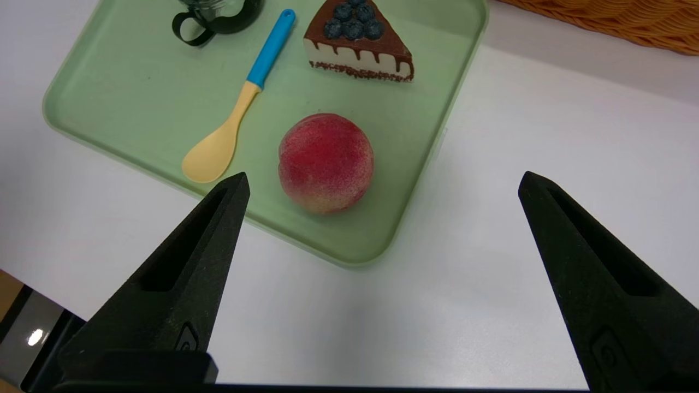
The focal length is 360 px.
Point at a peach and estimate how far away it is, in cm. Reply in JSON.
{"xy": [326, 162], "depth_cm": 23.6}
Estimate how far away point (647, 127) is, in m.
0.278
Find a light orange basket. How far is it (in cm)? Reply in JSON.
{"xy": [616, 24], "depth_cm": 28.3}
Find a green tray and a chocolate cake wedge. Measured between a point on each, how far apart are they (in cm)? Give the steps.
Green tray: pixel (136, 108), depth ~ 35.0 cm
Chocolate cake wedge: pixel (357, 46), depth ~ 27.9 cm
Offset across the image ~ 22.1 cm
Depth offset = 35.0 - 27.9 = 7.1 cm
Straight-line distance = sqrt(offset across the image**2 + depth offset**2) = sqrt(22.1**2 + 7.1**2) = 23.2 cm
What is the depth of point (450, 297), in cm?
27.4
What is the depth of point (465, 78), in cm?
30.8
